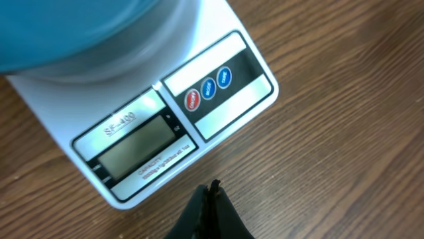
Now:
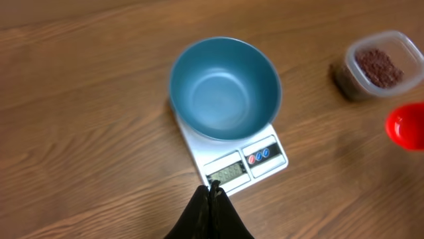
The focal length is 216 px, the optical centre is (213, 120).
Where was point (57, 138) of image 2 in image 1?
out of view
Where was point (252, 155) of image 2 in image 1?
[192, 90]
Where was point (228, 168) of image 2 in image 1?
[137, 134]
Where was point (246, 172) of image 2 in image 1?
[183, 132]
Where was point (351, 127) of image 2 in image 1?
out of view
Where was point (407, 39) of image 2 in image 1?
out of view
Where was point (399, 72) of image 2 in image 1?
out of view
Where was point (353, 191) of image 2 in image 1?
[411, 120]
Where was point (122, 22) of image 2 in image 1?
out of view
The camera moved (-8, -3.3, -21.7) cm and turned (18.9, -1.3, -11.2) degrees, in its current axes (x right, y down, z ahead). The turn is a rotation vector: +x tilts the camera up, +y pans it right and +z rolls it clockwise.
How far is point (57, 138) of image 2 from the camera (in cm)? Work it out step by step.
Same point in image 1: out of view, so can't triangulate
Depth by eye ≈ 35.4 cm
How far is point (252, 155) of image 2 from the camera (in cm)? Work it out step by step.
Same point in image 1: (192, 90)
Lens distortion: small
With the camera's turn undone = (192, 90) rotated by (-18.9, 1.3, 11.2) degrees = (196, 158)
Parallax in x = 196 − 252 = -56 px
Pixels from centre = 196 − 213 = -17 px
Depth = (focal length × move right − pixels from centre × move ahead) ÷ parallax = (216 × (-8) − (-17) × (-21.7)) ÷ (-56) = (-1728 − 368.9) ÷ (-56) = -2096.9 ÷ (-56) = 37.4 cm
